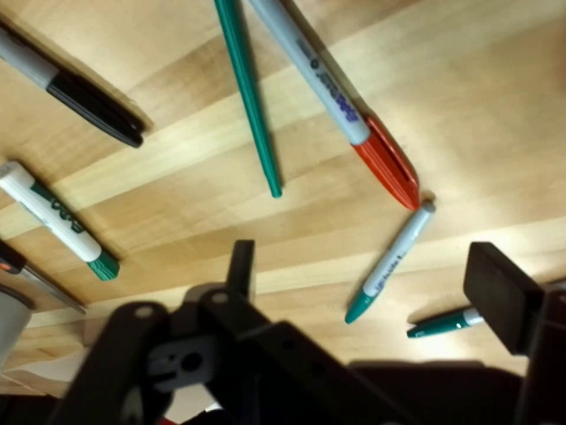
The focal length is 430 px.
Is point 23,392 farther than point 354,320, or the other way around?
point 23,392

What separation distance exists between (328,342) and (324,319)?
0.147ft

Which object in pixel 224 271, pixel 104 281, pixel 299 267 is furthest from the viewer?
pixel 104 281

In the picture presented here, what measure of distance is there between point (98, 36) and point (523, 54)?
0.18 metres

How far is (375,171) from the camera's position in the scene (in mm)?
206

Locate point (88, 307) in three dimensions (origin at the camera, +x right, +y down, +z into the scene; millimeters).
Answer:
(-207, 102, 461)

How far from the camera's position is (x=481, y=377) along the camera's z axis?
9.1 cm

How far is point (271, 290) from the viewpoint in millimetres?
342

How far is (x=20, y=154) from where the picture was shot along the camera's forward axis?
0.28m

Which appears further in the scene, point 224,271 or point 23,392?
point 23,392

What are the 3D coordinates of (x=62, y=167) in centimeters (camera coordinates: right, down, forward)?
(-14.1, -2.9, 27.7)

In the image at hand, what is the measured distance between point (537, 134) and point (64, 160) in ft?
0.85

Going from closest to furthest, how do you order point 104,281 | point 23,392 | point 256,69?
point 256,69
point 104,281
point 23,392

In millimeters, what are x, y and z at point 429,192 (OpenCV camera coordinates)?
(75, -10, 222)

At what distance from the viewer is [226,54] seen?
188 millimetres

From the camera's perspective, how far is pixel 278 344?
0.297 ft

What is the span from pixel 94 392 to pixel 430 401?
0.213ft

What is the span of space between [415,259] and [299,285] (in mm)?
94

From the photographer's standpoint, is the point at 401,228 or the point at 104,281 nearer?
the point at 401,228

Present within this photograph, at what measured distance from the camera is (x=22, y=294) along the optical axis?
1.544 feet

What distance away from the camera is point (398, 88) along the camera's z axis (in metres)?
0.18

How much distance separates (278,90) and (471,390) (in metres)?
0.15

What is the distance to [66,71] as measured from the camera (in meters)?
0.21
